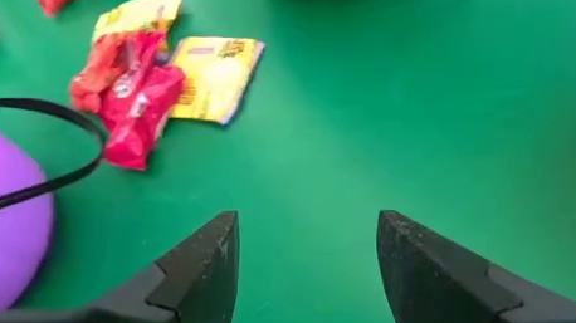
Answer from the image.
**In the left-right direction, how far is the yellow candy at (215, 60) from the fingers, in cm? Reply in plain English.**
For the fingers to line up with the yellow candy at (215, 60), the hand should shift 5.5 centimetres to the left.

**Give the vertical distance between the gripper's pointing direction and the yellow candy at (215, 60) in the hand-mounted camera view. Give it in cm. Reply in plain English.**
In the eye-in-hand camera, the up/down gap between the gripper's aim and the yellow candy at (215, 60) is 1.6 centimetres up.

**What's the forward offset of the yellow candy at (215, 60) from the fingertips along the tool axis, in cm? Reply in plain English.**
For the fingertips to be even with the yellow candy at (215, 60), the arm must advance 23.3 centimetres.

